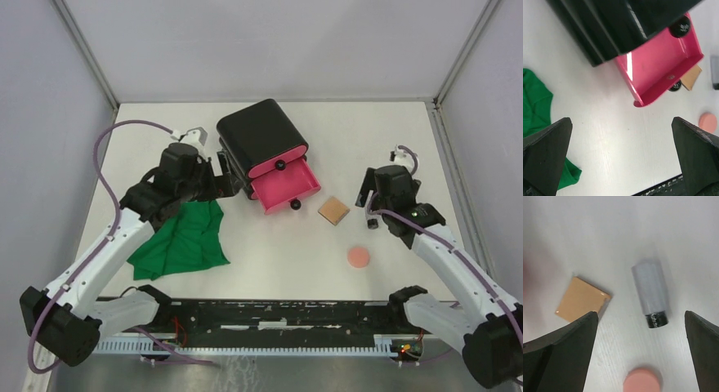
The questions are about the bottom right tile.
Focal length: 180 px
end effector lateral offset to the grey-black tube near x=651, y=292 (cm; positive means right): 1.5
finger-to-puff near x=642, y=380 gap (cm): 15.6
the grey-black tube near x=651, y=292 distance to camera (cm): 24.2
